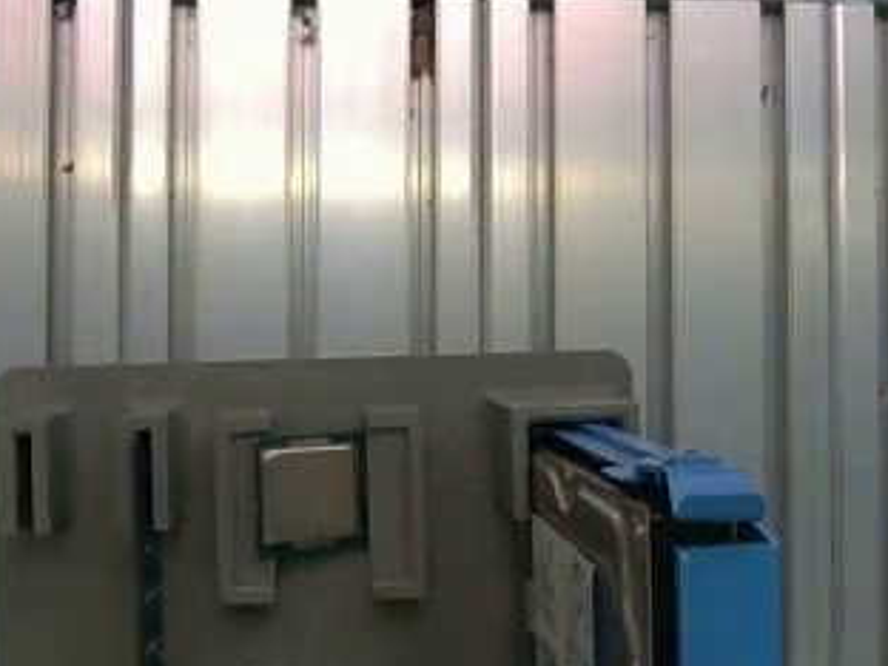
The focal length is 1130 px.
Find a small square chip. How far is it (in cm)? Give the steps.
Location: (308, 499)
Endpoints: (306, 442), (310, 548)
Size in pixels = sqrt((310 - 306)**2 + (548 - 442)**2) = 106 px
Real size ~ 3.3 cm
Distance = focal length * real size / size in pixels = 1130 * 3.3 / 106 = 35.2 cm
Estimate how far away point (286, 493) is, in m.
0.353
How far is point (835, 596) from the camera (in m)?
0.380
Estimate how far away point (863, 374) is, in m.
0.382
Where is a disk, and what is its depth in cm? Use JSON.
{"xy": [650, 570], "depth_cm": 21.9}
